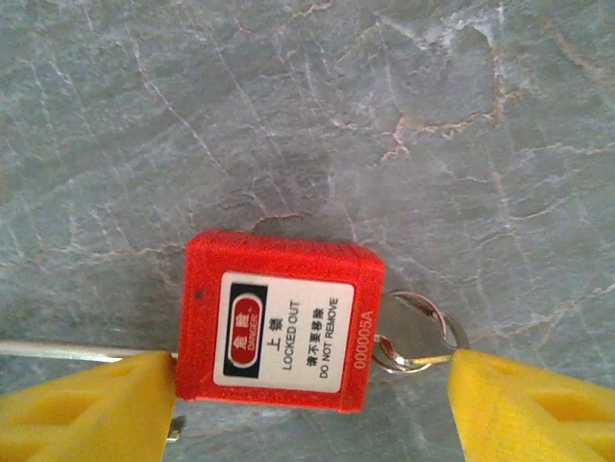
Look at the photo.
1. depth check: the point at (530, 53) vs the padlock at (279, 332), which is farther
the point at (530, 53)
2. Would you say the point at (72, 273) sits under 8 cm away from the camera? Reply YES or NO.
NO
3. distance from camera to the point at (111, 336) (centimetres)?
around 10.4 cm
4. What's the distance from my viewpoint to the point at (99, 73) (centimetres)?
around 9.7 cm
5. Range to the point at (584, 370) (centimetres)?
around 11.9 cm
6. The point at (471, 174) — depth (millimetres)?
around 109 mm
